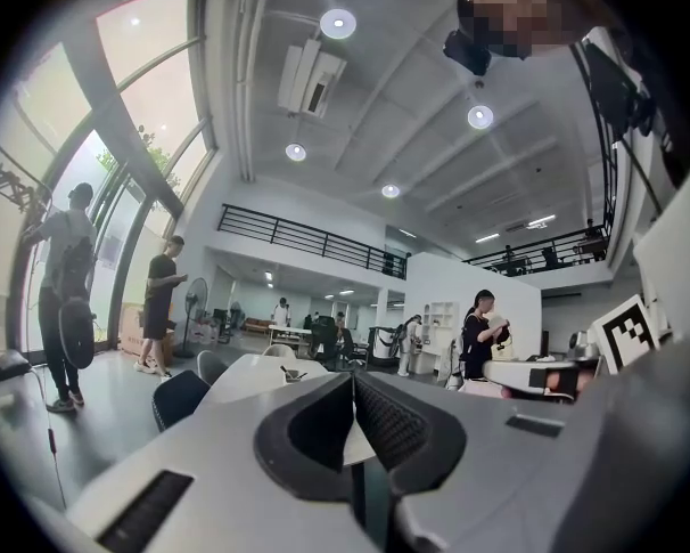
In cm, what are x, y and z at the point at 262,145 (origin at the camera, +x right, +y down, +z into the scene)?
(-237.7, -379.6, 403.9)

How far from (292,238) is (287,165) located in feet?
8.268

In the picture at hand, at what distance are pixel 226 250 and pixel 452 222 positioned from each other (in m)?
7.808

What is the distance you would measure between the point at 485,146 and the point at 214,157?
22.070 ft

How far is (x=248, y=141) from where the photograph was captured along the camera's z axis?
3.138m

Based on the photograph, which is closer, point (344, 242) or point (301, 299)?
point (344, 242)

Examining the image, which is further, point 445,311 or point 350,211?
point 350,211

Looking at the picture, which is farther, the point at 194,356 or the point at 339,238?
the point at 339,238

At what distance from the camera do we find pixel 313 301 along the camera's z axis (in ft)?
22.632

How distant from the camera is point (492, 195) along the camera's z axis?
437.7cm

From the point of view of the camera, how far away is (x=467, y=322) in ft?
4.370

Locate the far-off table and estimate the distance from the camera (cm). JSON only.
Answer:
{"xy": [255, 377], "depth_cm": 80.1}

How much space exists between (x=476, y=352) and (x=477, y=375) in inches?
8.71

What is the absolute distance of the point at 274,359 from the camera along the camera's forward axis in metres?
1.235

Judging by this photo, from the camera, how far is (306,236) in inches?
184.30

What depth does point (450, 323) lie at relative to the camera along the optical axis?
352.3cm

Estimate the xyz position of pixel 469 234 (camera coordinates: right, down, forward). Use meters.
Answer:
(5.409, -1.891, 6.417)

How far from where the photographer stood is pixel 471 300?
321.6 cm
